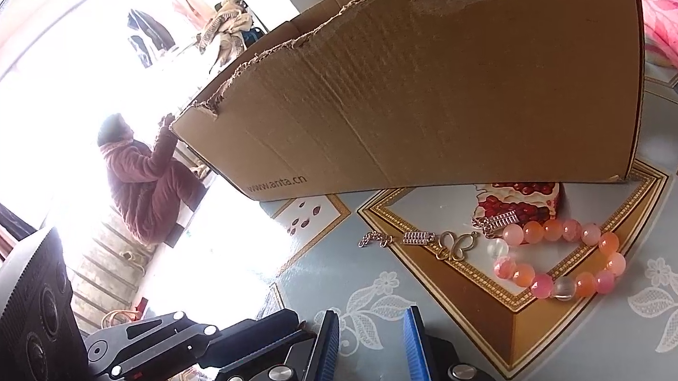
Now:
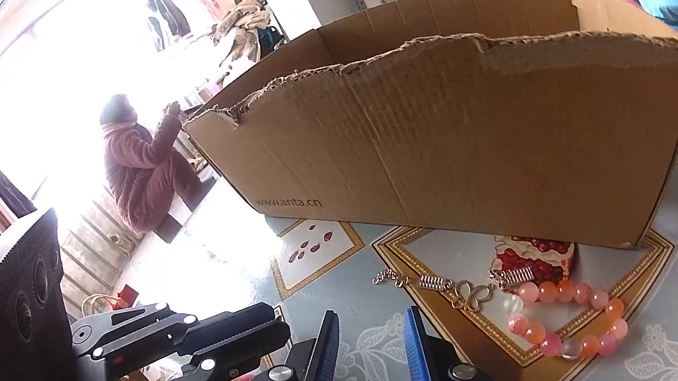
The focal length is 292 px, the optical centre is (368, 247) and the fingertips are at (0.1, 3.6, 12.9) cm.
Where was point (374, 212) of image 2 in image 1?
[357, 179]
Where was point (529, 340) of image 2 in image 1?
[518, 283]
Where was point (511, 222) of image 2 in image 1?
[489, 168]
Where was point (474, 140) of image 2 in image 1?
[430, 87]
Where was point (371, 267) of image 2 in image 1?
[357, 232]
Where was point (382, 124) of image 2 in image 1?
[341, 88]
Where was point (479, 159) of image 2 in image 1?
[440, 106]
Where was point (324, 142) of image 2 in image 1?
[295, 116]
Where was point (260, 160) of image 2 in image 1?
[242, 146]
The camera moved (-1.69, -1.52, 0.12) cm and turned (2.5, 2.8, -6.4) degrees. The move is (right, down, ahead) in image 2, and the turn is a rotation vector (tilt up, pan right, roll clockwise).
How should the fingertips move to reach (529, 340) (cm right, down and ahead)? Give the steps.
Match in image 1: (518, 283)
Lens distortion: too large to triangulate
Estimated depth ≈ 11.4 cm
Right of the camera ≈ 7.3 cm
Down from the camera ≈ 4.2 cm
Offset = (right, down, depth) − fingertips = (7.3, 4.2, 11.4) − (0.1, 3.6, 12.9) = (7.2, 0.6, -1.5) cm
Would the fingertips close on that exact spot? no
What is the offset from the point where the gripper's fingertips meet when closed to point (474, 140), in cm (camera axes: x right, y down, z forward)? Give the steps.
Match in image 1: (430, 87)
Lens distortion: large, but it mostly cancels out here
Corrected for the turn = (430, 87) rotated by (-2.5, -2.8, 6.4) degrees = (430, 112)
Disparity in x = 430 − 474 = -44 px
Pixels from centre = 430 − 368 = 62 px
Depth = (focal length × move right − pixels from centre × move ahead) ÷ disparity = (292 × (-1.69) − 62 × 0.12) ÷ (-44) = (-493.48 − 7.44) ÷ (-44) = -500.92 ÷ (-44) = 11.4 cm
Right of the camera ≈ 4.6 cm
Down from the camera ≈ -4.6 cm
Offset = (right, down, depth) − fingertips = (4.6, -4.6, 11.4) − (0.1, 3.6, 12.9) = (4.5, -8.2, -1.5) cm
Would the fingertips close on that exact spot? no
